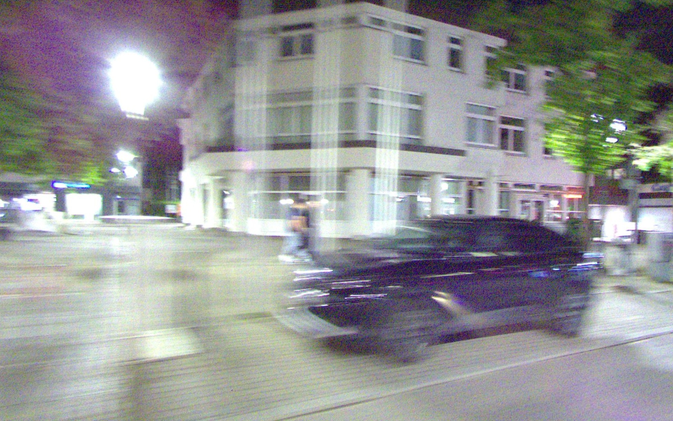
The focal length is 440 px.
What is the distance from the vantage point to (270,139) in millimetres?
23610

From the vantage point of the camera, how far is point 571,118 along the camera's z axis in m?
9.72

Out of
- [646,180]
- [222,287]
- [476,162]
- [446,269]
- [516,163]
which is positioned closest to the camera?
[446,269]

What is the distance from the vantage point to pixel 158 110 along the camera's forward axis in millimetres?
19087

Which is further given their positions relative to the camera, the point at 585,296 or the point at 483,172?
the point at 483,172

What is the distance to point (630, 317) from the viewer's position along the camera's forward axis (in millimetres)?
6826

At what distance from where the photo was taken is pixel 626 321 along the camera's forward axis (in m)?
6.60

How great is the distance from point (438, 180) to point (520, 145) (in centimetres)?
841

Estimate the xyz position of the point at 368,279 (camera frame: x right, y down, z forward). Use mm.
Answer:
(334, 679, 4514)

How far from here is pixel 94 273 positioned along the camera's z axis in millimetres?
10254

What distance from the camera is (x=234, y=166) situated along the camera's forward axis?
903 inches

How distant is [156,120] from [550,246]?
2084 cm

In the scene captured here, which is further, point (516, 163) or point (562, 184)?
point (562, 184)

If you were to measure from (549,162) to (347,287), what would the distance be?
28.7 metres

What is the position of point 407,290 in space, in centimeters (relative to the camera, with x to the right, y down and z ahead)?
(72, 77, 444)

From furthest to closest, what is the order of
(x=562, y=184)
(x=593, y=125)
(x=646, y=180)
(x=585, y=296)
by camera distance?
1. (x=646, y=180)
2. (x=562, y=184)
3. (x=593, y=125)
4. (x=585, y=296)

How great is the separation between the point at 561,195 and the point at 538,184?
1.98 meters

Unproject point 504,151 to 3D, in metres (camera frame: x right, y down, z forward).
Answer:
(10.49, -3.50, 27.47)

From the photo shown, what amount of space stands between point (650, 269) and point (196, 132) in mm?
29098

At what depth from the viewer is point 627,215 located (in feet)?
33.4

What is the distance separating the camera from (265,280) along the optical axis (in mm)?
9452

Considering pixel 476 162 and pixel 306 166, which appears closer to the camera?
pixel 306 166

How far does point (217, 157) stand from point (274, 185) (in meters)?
3.53
